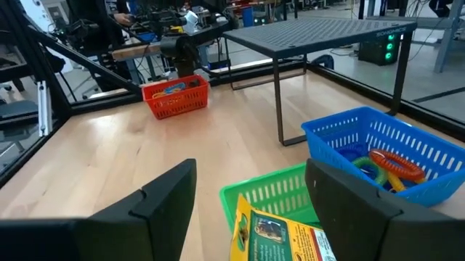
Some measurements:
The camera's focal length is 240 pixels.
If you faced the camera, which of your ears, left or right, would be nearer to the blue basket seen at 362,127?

left

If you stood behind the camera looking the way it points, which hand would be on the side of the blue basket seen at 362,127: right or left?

right

